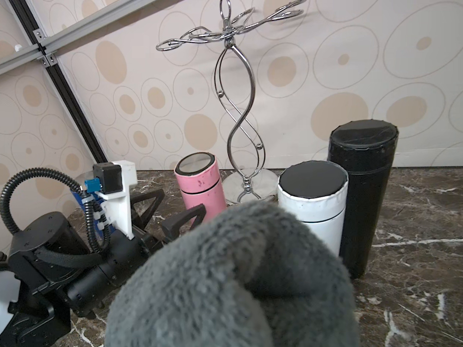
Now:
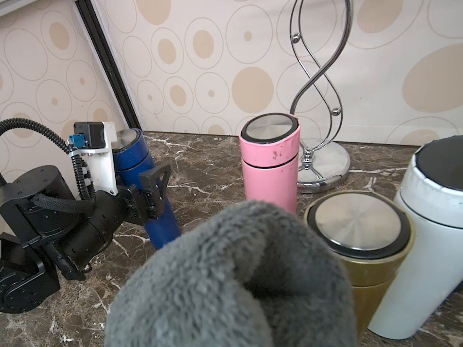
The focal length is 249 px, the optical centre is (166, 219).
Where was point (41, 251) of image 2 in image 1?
moved
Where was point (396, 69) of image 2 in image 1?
[303, 111]
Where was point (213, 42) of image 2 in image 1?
[164, 96]
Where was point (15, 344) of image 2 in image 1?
out of view
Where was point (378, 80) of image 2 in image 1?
[292, 120]
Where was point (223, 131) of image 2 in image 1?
hidden
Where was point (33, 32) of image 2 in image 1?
[8, 94]
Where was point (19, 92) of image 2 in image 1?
out of view
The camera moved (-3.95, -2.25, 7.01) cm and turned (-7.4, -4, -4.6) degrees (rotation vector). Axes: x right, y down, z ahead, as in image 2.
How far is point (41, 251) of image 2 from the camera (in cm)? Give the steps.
Match in image 1: it moved, so can't triangulate
Estimated depth ~ 28.1 cm
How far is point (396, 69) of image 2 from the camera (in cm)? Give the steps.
Match in image 1: (303, 111)
Lens distortion: small, but non-square pixels can throw off triangulation
Estimated depth ~ 44.4 cm
